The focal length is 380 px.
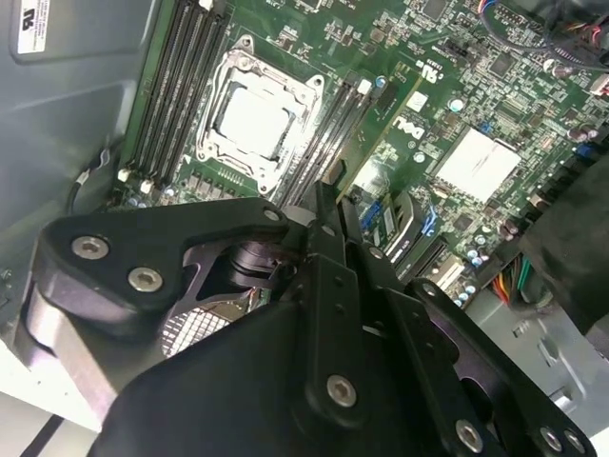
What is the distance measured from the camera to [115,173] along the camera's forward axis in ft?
1.058

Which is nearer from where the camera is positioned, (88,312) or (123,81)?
(88,312)

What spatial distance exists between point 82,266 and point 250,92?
0.740 feet

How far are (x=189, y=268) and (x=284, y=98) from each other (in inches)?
7.83

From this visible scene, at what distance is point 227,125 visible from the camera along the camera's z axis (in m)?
0.282

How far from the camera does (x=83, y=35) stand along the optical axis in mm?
201

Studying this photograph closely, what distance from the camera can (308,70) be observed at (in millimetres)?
263

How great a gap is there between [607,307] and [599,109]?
0.140 meters

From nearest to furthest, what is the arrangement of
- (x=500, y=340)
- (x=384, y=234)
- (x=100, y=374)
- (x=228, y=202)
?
(x=100, y=374) → (x=228, y=202) → (x=384, y=234) → (x=500, y=340)

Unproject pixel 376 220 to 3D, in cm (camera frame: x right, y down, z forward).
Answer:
(5.5, -0.4, 28.4)

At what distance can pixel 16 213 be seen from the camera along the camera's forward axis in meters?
0.222

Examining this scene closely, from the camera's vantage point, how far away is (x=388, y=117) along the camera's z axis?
26.9 cm

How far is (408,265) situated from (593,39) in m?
0.198

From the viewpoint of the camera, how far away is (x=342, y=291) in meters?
0.092

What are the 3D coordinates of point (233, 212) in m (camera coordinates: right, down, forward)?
(-0.020, -0.004, 0.108)

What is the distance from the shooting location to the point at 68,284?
0.067 meters

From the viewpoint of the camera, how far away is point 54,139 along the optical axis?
0.225 metres

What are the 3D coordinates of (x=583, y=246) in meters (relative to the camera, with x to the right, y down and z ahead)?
(0.167, 0.012, 0.221)

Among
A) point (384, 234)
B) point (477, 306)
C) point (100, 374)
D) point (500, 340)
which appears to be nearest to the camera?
point (100, 374)

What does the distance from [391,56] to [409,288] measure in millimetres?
188

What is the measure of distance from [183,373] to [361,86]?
226mm

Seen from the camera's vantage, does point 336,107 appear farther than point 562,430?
Yes

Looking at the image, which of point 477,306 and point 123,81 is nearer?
point 123,81
